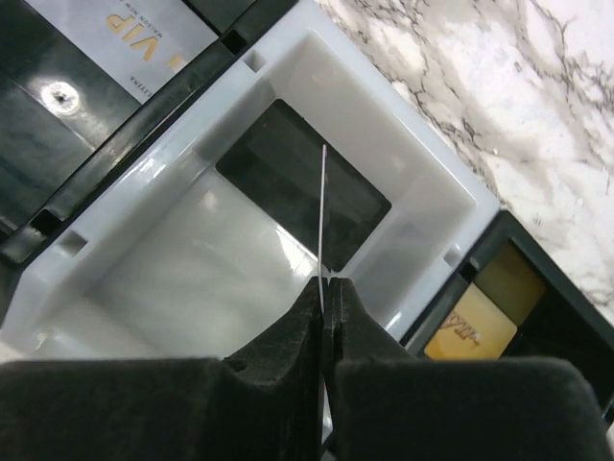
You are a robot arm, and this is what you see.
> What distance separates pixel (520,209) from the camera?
~271 millimeters
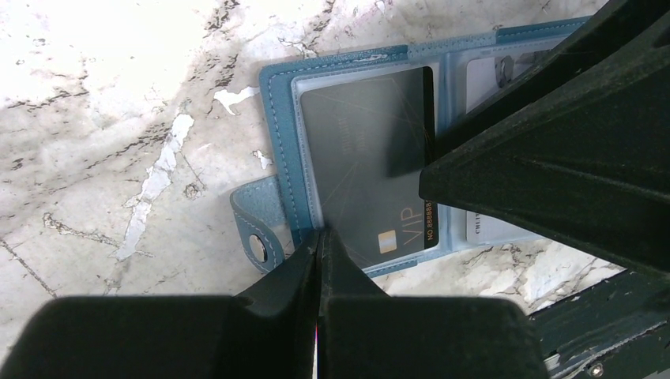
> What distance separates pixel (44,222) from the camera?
~122 millimeters
